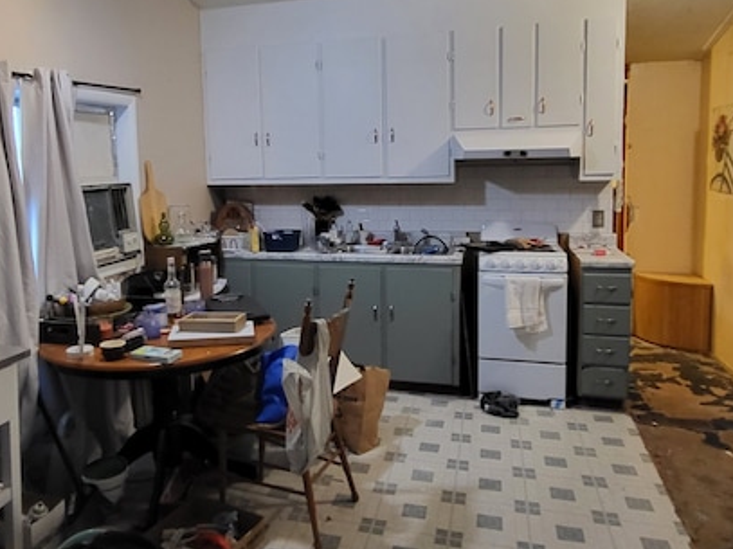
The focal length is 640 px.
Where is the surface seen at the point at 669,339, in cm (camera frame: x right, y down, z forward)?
(232, 48, 516)

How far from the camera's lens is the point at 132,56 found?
362 cm

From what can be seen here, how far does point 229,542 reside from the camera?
243 centimetres

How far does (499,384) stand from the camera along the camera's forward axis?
158 inches

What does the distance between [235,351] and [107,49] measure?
2009 millimetres

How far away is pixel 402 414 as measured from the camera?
3850 millimetres

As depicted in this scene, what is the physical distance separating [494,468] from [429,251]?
1495mm

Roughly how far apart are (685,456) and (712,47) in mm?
3244

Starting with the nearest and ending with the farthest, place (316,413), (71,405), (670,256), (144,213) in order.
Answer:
1. (316,413)
2. (71,405)
3. (144,213)
4. (670,256)

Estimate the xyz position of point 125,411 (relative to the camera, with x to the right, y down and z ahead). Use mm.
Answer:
(-1243, 696, 3260)

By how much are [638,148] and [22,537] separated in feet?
16.9

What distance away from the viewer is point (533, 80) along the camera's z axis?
398 cm

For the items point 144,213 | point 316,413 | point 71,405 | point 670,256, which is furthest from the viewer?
point 670,256

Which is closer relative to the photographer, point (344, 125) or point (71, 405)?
point (71, 405)

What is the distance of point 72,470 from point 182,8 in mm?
3049

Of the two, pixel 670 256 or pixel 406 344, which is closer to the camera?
pixel 406 344

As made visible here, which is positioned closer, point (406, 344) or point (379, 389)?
point (379, 389)

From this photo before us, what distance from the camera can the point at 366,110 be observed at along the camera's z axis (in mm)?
4243

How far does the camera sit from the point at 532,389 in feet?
13.1

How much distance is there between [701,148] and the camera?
528cm

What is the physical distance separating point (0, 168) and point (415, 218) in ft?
9.11

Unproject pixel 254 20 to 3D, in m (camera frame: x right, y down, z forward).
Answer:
(-0.79, -1.80, 4.32)

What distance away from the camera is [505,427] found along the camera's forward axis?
12.1 feet
